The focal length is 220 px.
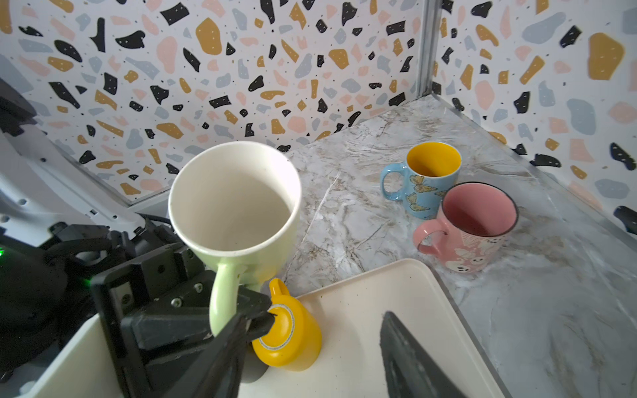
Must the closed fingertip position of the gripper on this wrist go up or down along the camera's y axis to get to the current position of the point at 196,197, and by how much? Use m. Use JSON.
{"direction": "up", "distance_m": 0.050}

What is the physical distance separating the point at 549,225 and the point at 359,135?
0.430 metres

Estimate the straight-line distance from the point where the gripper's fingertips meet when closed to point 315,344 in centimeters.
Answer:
27.8

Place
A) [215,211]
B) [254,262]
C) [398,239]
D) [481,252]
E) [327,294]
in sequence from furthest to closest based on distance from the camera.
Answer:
[398,239]
[327,294]
[481,252]
[215,211]
[254,262]

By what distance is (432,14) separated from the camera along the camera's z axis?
1.864ft

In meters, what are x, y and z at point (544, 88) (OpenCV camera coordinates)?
(0.421, -0.185, 0.406)

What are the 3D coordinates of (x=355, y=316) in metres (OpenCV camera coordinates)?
(0.069, 0.183, 0.365)

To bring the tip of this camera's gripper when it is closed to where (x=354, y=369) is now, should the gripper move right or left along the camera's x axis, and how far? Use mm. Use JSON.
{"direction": "right", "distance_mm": 60}

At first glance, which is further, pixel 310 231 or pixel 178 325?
pixel 310 231

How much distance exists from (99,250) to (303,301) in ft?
0.952

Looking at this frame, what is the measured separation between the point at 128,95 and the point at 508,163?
88.0 cm

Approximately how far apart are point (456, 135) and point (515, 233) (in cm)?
26.1

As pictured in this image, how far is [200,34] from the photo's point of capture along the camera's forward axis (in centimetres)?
50.8

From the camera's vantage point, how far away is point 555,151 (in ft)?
1.391

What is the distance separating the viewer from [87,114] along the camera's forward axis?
54.9 cm

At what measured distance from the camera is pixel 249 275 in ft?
0.493

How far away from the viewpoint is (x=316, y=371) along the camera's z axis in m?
0.334

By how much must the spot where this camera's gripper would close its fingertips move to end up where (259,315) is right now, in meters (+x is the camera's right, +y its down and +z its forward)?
(-0.035, 0.022, 0.053)

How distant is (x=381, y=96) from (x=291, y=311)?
0.651m

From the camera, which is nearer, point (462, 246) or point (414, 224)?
point (462, 246)

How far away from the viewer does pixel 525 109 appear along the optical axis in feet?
1.482

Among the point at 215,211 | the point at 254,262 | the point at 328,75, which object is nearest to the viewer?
the point at 254,262

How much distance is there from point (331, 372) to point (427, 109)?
64.0cm

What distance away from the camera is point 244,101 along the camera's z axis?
0.624 metres

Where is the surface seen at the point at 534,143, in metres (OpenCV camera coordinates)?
(0.452, -0.102, 0.456)

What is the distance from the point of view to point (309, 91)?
649 millimetres

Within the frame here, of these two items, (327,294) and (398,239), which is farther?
(398,239)
